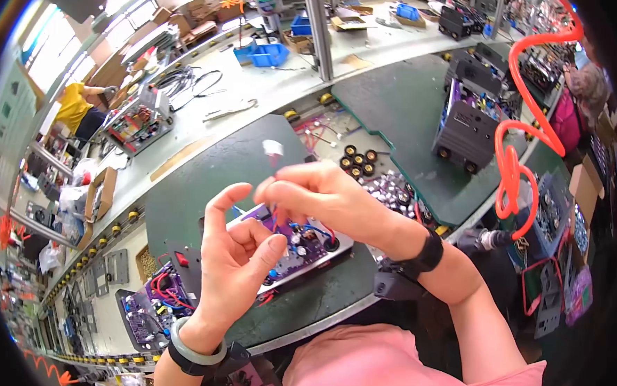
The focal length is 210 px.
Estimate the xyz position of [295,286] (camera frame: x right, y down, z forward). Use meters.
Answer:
(-0.027, 0.194, 0.415)

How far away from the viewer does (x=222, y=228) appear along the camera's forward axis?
18.7 centimetres

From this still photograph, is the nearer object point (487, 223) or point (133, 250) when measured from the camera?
point (487, 223)

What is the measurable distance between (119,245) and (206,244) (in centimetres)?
88.5

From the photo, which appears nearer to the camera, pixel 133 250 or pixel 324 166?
pixel 324 166

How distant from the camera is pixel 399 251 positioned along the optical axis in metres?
0.20

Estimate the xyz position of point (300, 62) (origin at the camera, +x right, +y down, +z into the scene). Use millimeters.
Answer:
(-31, -535, 759)

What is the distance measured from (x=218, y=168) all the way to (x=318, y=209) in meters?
0.51

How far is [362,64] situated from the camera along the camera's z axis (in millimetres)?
703

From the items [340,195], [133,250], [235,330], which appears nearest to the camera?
[340,195]

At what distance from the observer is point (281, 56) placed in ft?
2.54

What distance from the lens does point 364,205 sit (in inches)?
7.23

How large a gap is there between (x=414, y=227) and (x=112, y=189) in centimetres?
108.8

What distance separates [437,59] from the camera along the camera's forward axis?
2.347 ft

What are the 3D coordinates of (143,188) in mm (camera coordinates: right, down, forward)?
(-640, -18, 644)

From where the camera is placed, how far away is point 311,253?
32.0 centimetres

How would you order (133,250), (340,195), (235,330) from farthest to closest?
(133,250) → (235,330) → (340,195)

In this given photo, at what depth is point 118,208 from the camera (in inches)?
25.18

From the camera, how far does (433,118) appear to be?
0.56 meters

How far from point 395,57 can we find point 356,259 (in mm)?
818

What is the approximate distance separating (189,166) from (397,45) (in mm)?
1032

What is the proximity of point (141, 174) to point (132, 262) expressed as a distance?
1.236ft

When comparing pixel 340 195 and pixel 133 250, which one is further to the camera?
pixel 133 250
